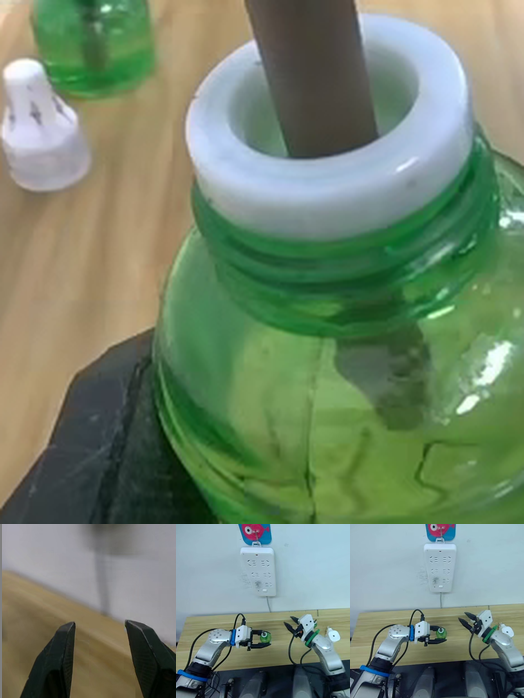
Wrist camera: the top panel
Is the small white cap at pixel x=41, y=131 more than 0.061 m in width? Yes or no? no
Range to the small white cap at pixel x=41, y=131? (Unit: meters) Reply in plain English. From where the picture was taken, the small white cap at pixel x=41, y=131 is about 0.304 m away.
How much length does the small white cap at pixel x=41, y=131 have? (Unit: meters) Reply in plain English. The actual length of the small white cap at pixel x=41, y=131 is close to 0.047 m.
